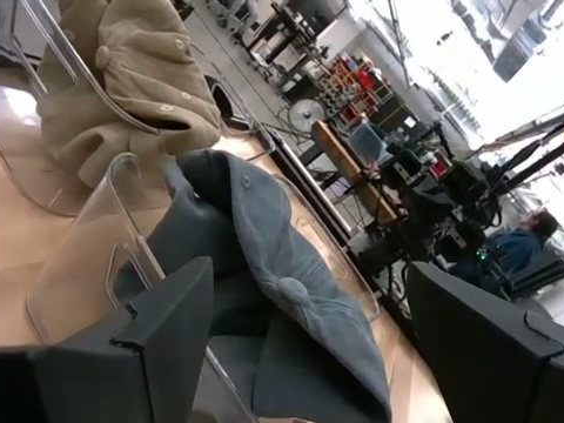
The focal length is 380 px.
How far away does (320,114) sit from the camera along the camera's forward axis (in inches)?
186.76

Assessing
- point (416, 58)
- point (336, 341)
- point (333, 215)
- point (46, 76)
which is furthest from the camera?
point (416, 58)

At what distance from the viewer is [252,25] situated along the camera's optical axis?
4.836 m

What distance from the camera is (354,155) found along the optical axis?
1.940m

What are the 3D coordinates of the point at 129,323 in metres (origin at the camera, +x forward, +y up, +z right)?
(0.066, -0.019, -0.026)

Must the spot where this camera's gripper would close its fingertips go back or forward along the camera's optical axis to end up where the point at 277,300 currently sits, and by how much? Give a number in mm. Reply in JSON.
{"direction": "forward", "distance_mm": 86}

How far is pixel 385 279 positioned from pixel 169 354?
2.418ft

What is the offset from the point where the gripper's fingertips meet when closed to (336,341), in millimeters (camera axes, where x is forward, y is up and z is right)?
(82, -46, 15)

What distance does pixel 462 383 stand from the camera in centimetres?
8.0

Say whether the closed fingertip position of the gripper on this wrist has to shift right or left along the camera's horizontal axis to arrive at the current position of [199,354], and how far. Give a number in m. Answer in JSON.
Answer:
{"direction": "left", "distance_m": 0.032}

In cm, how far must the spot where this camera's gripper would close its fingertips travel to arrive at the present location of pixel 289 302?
8.8

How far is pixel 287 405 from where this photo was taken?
0.192m

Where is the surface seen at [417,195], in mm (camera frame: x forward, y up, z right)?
(546, 23, 197)

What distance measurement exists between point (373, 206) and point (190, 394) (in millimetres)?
1745

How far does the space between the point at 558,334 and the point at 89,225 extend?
7.77 inches

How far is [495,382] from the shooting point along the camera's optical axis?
0.070 meters

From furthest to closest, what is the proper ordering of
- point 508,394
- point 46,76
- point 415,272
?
1. point 46,76
2. point 415,272
3. point 508,394

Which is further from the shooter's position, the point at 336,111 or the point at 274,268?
the point at 336,111

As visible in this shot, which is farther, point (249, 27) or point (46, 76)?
point (249, 27)

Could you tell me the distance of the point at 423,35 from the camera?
4488mm

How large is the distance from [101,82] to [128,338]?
290 millimetres

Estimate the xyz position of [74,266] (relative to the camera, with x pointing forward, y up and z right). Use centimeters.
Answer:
(20.5, -2.9, -11.1)

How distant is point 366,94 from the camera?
14.863 feet

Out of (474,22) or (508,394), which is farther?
(474,22)

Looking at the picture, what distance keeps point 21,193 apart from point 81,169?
4.3 cm

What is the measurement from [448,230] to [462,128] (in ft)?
14.777

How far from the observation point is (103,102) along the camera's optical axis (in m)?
0.269
